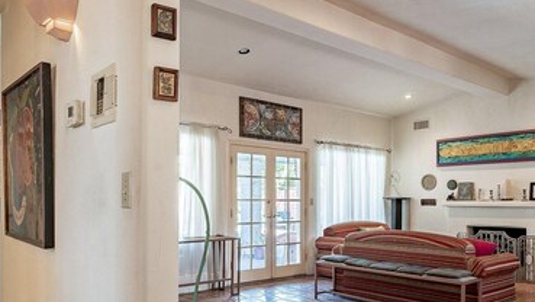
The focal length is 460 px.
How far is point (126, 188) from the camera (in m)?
1.509
